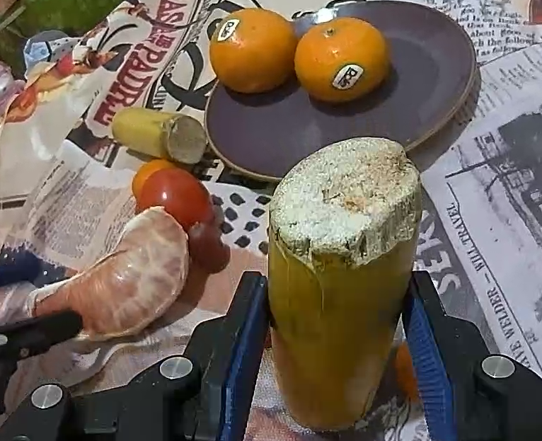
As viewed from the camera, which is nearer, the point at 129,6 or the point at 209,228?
the point at 209,228

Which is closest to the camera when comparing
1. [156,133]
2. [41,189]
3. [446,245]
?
[446,245]

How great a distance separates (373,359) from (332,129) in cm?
19.0

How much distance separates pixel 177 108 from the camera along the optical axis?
363 millimetres

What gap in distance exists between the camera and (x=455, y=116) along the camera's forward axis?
0.245m

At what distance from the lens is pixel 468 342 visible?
8.4 cm

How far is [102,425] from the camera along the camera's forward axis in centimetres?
7.1

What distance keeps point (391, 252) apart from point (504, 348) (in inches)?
4.64

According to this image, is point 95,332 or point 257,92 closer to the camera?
point 95,332

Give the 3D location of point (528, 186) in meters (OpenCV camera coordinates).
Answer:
(0.136, -0.016, 0.205)

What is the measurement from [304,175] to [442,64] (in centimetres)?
21.5

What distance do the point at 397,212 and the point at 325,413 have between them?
0.080m

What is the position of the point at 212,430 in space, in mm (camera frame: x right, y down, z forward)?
(-11, 37, 71)

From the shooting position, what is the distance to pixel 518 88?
0.236 meters

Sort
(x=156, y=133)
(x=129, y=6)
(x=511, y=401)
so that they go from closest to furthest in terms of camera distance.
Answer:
(x=511, y=401) < (x=156, y=133) < (x=129, y=6)

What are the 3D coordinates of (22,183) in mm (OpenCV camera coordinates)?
(-268, -33, 416)

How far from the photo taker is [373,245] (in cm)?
8.9

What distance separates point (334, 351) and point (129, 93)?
38.3 cm

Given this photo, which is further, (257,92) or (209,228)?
(257,92)

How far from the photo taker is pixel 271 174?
255mm

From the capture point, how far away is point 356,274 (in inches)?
3.56

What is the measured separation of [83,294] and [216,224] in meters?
0.092

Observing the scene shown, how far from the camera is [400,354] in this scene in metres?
0.179
